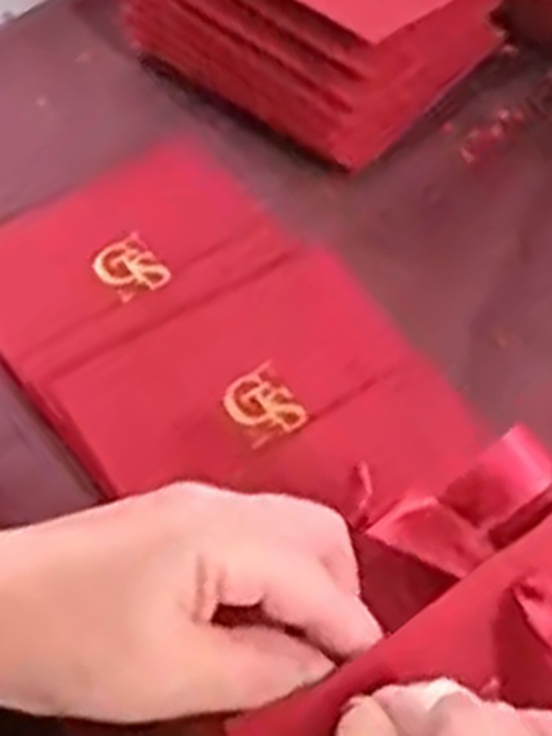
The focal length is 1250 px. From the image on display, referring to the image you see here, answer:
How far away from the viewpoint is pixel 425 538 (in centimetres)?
41.3

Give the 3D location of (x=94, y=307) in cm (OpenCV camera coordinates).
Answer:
(-8.0, -2.7, 54.8)

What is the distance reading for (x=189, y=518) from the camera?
35.1cm

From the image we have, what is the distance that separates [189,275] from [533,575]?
22.5 centimetres

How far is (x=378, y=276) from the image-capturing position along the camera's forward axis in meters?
0.569

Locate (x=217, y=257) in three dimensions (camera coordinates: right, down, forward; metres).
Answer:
(-0.027, -0.050, 0.560)

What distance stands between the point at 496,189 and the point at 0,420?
0.263 metres

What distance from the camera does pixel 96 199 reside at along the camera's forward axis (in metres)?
0.586

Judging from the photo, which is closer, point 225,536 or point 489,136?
point 225,536

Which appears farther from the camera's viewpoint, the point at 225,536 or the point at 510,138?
the point at 510,138

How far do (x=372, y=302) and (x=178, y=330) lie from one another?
0.088 m

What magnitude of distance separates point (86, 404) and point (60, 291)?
63 mm

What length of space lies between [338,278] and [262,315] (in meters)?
0.044

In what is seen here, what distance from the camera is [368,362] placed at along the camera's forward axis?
53.8 centimetres

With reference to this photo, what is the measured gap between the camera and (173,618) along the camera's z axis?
35.4cm

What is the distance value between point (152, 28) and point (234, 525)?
341 mm

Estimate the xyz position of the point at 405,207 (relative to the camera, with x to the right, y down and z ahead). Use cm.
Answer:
(6.3, -7.8, 60.0)

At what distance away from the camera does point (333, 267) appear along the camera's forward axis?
56.8 centimetres

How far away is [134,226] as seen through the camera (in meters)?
0.572

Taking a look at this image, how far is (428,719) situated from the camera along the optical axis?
1.142ft
